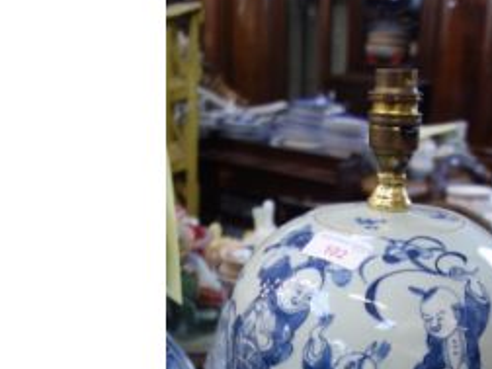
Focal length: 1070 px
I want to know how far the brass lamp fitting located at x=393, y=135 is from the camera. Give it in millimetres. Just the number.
651

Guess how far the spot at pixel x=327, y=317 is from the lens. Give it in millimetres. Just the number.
618

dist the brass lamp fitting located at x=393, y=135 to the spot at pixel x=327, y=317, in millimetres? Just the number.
122

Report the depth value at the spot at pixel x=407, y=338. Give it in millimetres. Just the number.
611

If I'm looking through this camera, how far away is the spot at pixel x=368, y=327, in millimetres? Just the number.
612

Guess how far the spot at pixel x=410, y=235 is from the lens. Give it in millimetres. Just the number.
648

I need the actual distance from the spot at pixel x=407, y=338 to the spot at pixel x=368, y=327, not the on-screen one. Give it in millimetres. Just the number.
23

